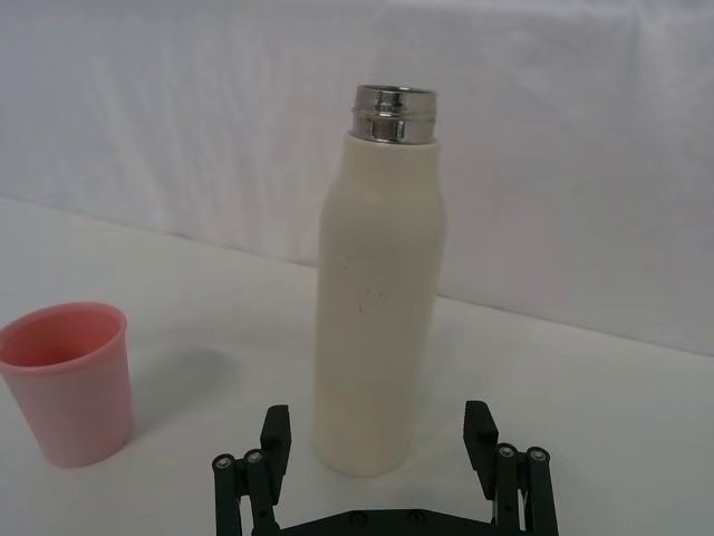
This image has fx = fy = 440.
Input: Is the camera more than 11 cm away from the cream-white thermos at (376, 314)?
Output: Yes.
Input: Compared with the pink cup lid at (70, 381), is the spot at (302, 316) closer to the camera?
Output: No.
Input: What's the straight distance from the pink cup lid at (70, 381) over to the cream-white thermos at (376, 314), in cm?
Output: 17.0
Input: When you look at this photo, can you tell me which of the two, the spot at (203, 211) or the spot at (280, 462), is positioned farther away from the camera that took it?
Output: spot at (203, 211)
